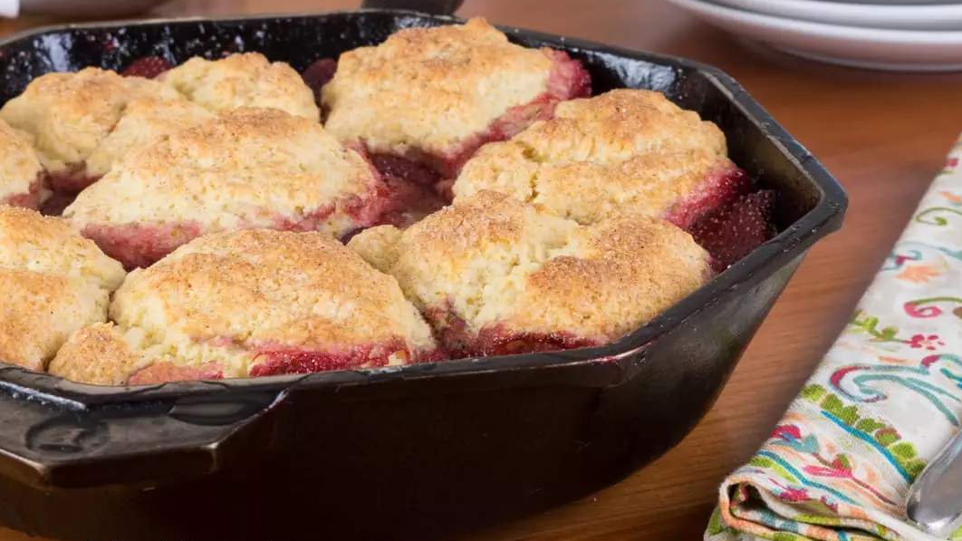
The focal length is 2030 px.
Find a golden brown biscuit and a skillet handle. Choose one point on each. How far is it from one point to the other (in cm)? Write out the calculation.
Golden brown biscuit: at (248, 314), depth ≈ 53.1 cm
Skillet handle: at (91, 435), depth ≈ 47.2 cm
Gap across the image ≈ 4.0 cm
Depth gap = 53.1 − 47.2 = 5.9 cm
Distance = √(gap across the image² + depth gap²) = √(4.0² + 5.9²) = 7.1 cm
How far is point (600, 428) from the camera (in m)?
0.53
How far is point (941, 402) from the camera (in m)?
0.60
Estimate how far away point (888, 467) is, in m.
0.57
